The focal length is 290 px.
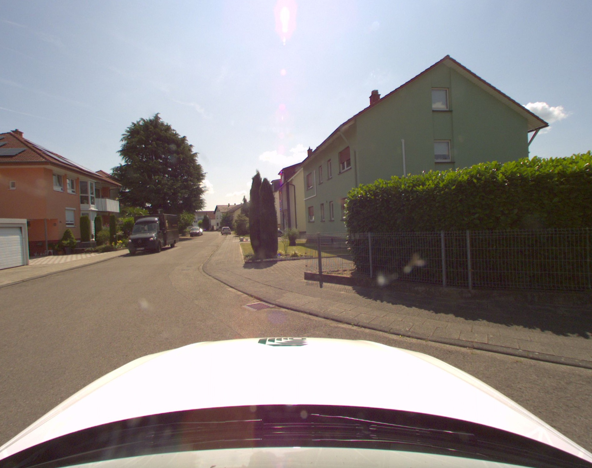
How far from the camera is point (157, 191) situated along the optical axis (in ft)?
126

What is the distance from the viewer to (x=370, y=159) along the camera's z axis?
49.5 ft

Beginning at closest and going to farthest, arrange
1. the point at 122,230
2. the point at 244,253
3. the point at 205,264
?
the point at 205,264 → the point at 244,253 → the point at 122,230

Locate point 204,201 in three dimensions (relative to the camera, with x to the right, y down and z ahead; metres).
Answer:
(-15.55, -5.48, 48.84)

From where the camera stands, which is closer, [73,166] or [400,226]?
[400,226]

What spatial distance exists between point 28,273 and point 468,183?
1684 centimetres

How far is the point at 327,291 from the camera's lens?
21.9 feet

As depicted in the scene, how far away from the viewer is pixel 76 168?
24.9 metres

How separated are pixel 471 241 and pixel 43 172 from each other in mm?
27092

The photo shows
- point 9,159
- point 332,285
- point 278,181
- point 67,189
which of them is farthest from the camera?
point 278,181

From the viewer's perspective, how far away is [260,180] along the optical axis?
13026 mm

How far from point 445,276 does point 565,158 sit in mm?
3360

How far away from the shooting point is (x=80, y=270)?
516 inches

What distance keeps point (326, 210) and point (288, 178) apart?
20.7 metres

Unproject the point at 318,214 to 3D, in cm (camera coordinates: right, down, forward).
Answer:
(163, -154, 2285)

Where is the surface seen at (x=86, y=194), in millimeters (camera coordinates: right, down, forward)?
(-19324, -3571, 25839)

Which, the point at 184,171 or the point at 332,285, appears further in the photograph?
the point at 184,171

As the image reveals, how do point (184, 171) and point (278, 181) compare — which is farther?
point (278, 181)

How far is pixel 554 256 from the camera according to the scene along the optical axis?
541cm

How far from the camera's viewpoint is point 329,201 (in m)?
20.1

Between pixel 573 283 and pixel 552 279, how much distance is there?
0.96ft

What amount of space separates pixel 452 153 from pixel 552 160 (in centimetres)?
1166

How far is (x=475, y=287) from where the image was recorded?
5747 mm
